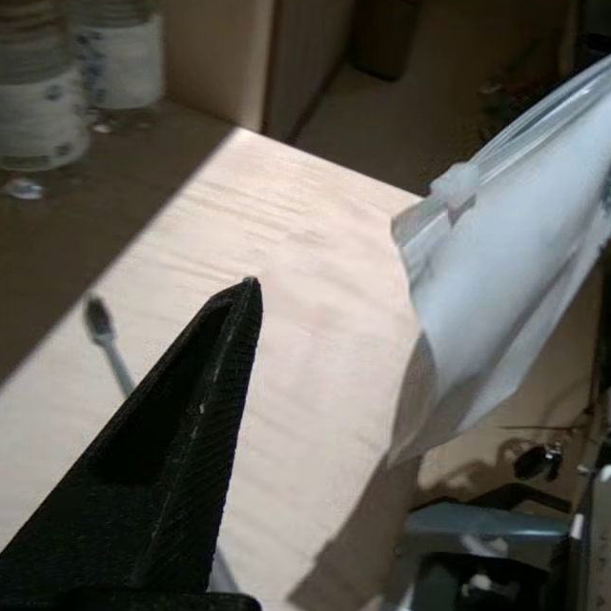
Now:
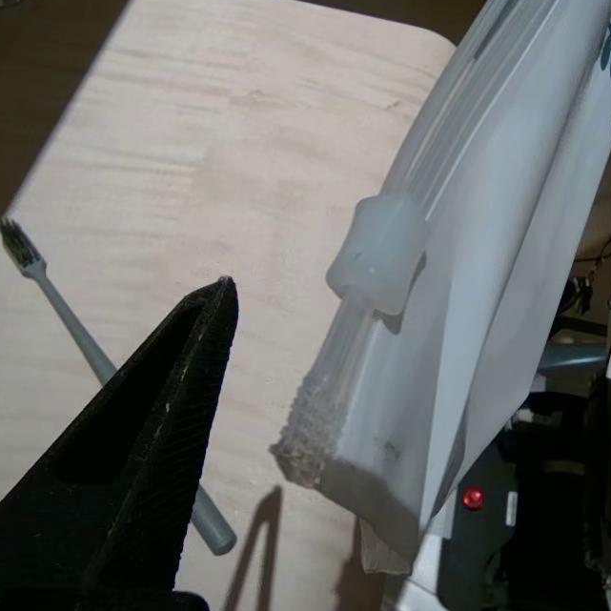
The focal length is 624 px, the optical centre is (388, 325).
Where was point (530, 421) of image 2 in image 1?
[486, 589]
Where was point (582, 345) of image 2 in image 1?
[545, 518]
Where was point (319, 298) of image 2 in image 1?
[342, 405]
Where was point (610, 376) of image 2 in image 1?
[574, 536]
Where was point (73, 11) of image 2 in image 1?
[173, 147]
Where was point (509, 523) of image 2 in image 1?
out of view
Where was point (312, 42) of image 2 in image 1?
[360, 204]
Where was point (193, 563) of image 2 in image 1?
out of view
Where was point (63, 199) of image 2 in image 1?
[138, 288]
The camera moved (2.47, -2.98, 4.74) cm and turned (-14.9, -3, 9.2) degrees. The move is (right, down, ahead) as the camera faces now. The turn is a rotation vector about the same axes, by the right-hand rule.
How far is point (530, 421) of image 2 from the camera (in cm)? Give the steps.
Same point in image 1: (486, 589)
Lens distortion: small
Without the rotation = (486, 589) rotated by (14.9, 3, -9.2) degrees = (538, 395)
Disparity in y = 395 - 421 = -26 px
Pixels from centre = 395 - 325 = 70 px
Depth = (focal length × move down - pixels from centre × move ahead) / disparity = (624 × (-2.98) - 70 × 4.74) / (-26) = (-1859.52 - 331.8) / (-26) = -2191.32 / (-26) = 84.3 cm
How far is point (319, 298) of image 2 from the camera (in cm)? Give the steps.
Same point in image 1: (342, 405)
Lens distortion: small
Without the rotation = (342, 405) rotated by (14.9, 3, -9.2) degrees = (375, 246)
Disparity in x = 375 - 319 = 56 px
Pixels from centre = 375 - 388 = -13 px
Depth = (focal length × move right - pixels from centre × move ahead) / disparity = (624 × 2.47 - (-13) × 4.74) / 56 = (1541.28 - (-61.62)) / 56 = 1602.9 / 56 = 28.6 cm
